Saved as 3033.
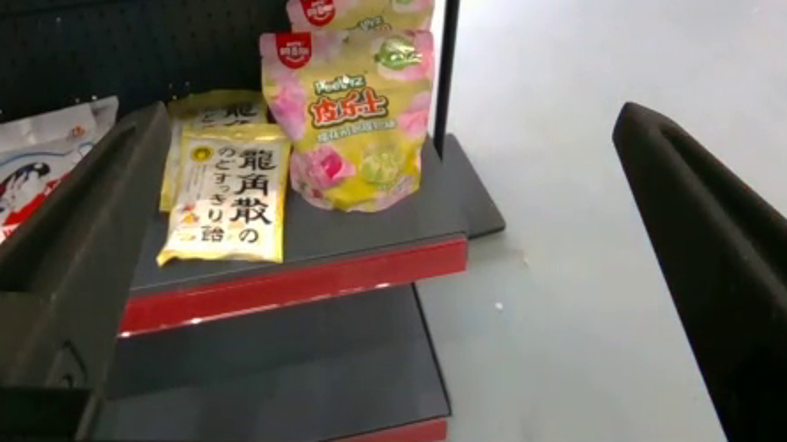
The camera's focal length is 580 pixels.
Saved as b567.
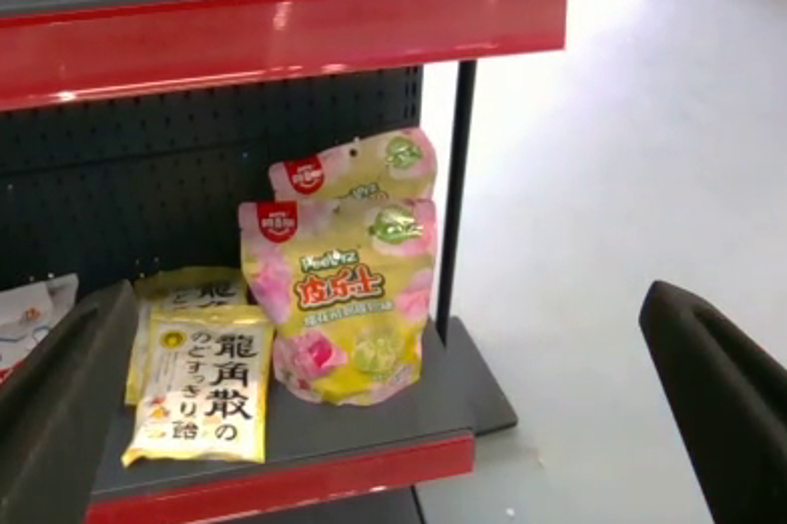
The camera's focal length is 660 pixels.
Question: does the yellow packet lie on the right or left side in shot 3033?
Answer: left

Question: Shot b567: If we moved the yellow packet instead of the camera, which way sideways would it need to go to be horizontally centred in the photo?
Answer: right

